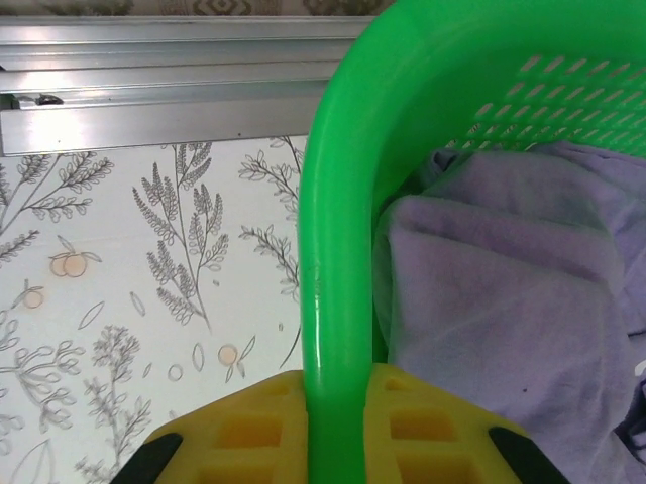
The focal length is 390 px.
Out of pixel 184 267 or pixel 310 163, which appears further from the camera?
pixel 184 267

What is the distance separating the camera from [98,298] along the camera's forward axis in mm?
163

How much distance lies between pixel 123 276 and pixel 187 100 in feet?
0.276

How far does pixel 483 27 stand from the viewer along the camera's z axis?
3.31 inches

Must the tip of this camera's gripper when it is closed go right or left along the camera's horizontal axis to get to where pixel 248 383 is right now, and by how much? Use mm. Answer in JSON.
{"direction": "left", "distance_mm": 36}

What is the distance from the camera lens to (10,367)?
156mm

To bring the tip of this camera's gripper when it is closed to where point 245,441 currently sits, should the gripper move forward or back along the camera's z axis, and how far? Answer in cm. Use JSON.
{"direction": "back", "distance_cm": 2.2}

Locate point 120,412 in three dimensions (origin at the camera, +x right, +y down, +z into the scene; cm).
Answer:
(-8.6, 7.1, 16.2)

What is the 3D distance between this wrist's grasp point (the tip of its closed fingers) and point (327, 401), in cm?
1.8

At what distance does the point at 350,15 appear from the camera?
23.3 centimetres

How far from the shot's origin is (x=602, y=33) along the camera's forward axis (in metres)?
0.093

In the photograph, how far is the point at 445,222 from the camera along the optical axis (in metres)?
0.133

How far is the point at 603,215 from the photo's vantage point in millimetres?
156

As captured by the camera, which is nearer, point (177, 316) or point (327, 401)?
point (327, 401)

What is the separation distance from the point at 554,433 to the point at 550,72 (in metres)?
0.117

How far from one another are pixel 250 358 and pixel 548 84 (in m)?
0.151

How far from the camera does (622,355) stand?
0.464 feet

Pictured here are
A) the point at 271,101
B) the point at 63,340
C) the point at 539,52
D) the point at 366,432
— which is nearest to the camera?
the point at 366,432

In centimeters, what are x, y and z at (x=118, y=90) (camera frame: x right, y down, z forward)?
(-9.6, -7.0, 17.9)

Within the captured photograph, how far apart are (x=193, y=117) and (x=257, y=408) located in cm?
14.6

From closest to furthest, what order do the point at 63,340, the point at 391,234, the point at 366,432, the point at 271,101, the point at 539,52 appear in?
the point at 366,432, the point at 539,52, the point at 391,234, the point at 63,340, the point at 271,101

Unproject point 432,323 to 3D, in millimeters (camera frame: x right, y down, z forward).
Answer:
(33, 25, 122)

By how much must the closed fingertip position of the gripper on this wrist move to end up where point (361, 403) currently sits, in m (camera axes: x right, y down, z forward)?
(0.005, -0.002, -0.016)

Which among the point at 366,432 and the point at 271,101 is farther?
the point at 271,101

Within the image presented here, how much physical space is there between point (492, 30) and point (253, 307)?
0.135 m

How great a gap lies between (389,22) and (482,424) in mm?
81

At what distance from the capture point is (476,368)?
0.403 feet
